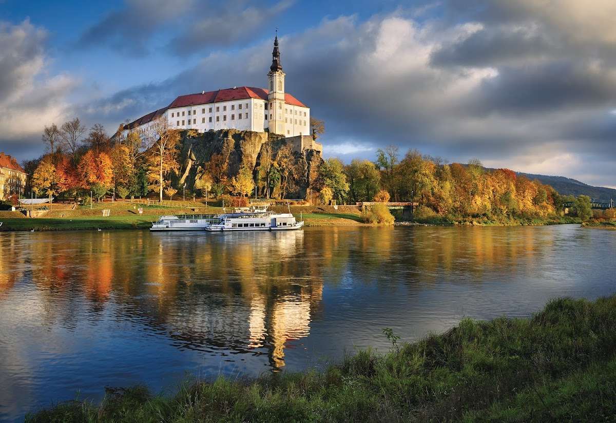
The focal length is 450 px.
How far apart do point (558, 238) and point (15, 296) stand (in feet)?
196

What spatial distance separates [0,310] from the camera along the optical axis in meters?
19.0

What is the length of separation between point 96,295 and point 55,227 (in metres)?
55.6

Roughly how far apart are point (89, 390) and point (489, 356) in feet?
32.4

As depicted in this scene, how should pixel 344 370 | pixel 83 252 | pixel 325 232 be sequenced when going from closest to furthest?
pixel 344 370 → pixel 83 252 → pixel 325 232

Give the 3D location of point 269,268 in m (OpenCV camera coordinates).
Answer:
(-2.70, 3.99, 31.27)

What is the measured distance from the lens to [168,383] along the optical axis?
11062mm

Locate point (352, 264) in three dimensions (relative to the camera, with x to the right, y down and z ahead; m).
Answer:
(3.32, 3.92, 33.16)

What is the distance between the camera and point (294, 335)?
15.0 metres

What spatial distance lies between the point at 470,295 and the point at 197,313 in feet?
42.1

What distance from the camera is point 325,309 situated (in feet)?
62.3

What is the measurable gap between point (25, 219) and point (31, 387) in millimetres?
72386

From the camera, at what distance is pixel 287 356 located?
1296 centimetres

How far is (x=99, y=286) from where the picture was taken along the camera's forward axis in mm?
24328

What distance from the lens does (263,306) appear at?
1945cm

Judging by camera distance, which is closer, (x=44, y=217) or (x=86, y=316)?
(x=86, y=316)

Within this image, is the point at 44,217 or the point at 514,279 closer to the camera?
the point at 514,279

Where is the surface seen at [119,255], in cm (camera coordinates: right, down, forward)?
(-1603, 377, 3816)

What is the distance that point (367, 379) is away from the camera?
10305 millimetres

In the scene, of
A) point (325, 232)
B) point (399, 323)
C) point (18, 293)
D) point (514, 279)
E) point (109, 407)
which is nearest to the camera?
point (109, 407)

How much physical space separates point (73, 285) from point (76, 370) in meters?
14.0

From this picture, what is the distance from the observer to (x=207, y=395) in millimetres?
9203

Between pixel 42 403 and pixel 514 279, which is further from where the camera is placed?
pixel 514 279
